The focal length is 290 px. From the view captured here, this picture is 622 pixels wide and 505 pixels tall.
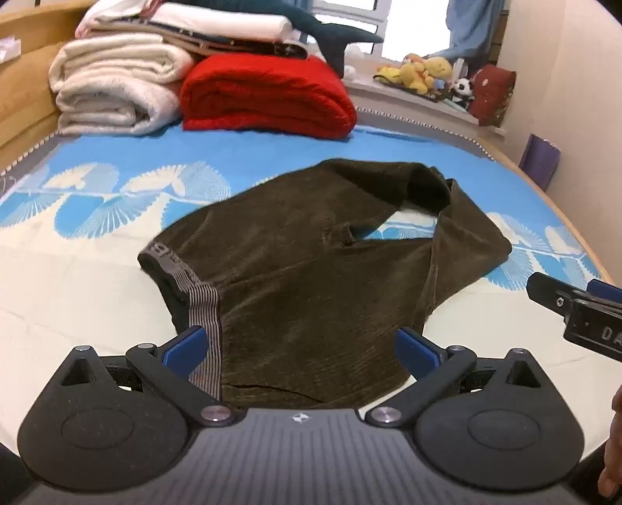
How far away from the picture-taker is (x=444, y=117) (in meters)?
1.37

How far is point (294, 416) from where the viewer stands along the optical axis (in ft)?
0.20

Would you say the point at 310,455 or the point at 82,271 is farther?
the point at 82,271

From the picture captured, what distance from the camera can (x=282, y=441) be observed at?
52 millimetres

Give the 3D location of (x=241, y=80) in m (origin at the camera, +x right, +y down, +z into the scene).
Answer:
(-0.175, -0.504, 0.685)

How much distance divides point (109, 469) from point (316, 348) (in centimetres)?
31.9

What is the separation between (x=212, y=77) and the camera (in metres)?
0.66

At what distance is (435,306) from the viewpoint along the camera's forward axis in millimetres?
441

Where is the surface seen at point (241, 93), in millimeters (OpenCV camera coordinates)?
(-178, -476, 713)

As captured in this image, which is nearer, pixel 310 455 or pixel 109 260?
pixel 310 455

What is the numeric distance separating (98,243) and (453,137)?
5.514 ft

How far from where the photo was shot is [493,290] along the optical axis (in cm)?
52.2

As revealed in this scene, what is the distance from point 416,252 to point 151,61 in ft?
3.01

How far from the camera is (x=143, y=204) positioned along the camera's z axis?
21.60 inches

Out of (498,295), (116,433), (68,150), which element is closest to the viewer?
(116,433)

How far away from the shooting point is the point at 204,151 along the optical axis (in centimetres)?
72.8

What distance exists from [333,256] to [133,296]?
32.2cm

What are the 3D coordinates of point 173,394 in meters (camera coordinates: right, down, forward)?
(-0.035, 0.036, 0.067)

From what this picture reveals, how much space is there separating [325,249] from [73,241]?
516 mm

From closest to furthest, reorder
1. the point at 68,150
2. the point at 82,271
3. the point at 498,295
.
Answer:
the point at 82,271
the point at 498,295
the point at 68,150

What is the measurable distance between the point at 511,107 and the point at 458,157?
0.71 m

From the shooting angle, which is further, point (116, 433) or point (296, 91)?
point (296, 91)

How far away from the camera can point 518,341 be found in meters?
0.41
